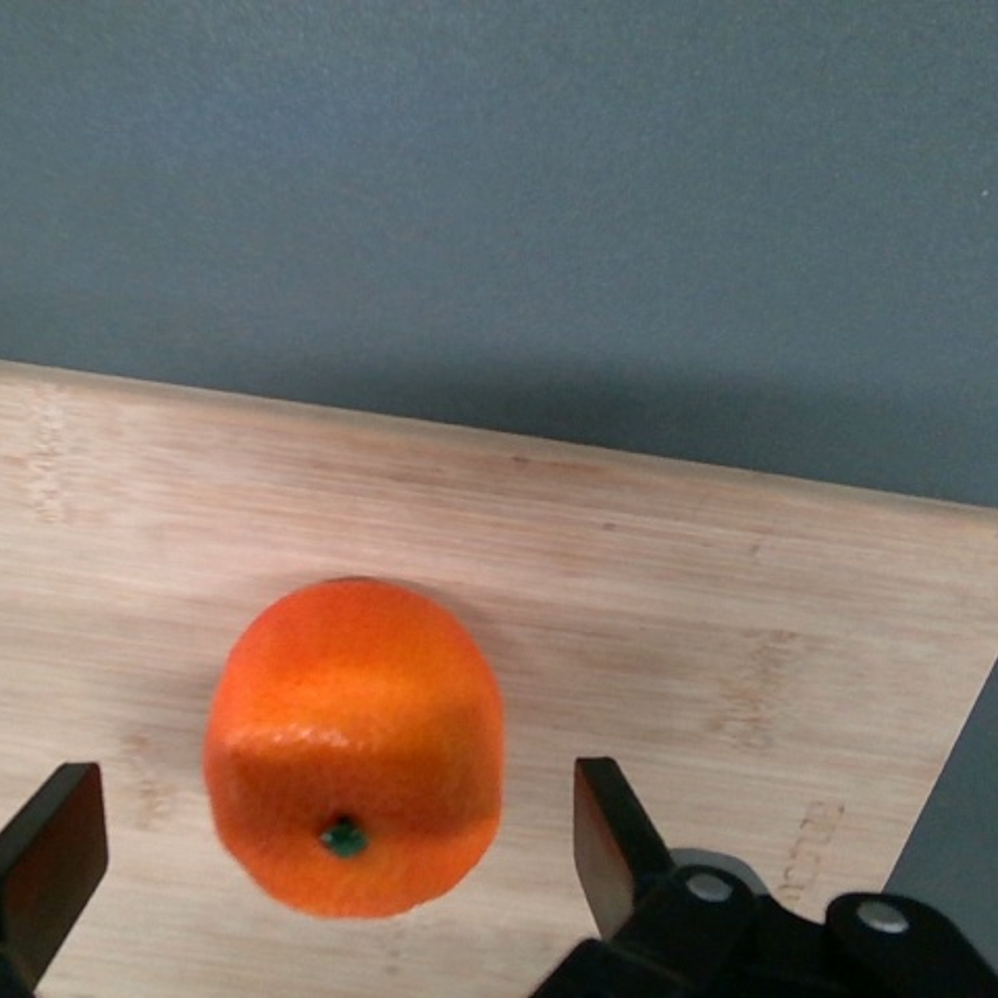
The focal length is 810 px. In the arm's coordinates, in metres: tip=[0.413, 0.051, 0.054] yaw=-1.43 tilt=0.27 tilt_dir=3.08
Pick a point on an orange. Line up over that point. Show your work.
Orange: pixel (356, 749)
Where the gripper would land: (342, 812)
Error right in the picture ≈ 0.005 m
Error up in the picture ≈ 0.019 m
Picture right, in the arm's axes = (cos(yaw), sin(yaw)) = (cos(-1.43), sin(-1.43)) = (0.140, -0.990)
Picture up, in the arm's axes = (-sin(yaw), cos(yaw)) = (0.990, 0.140)
Move = error right × picture right + error up × picture up = 0.005 × (0.140, -0.990) + 0.019 × (0.990, 0.140) = (0.020, -0.002) m
New position = tip + move = (0.413, 0.051) + (0.020, -0.002) = (0.433, 0.049) m
Distance to move = √(0.020² + (-0.002)²) = 0.02010 m
Already lined up (within 0.02 m)? 0.02010 ≥ 0.02, so no
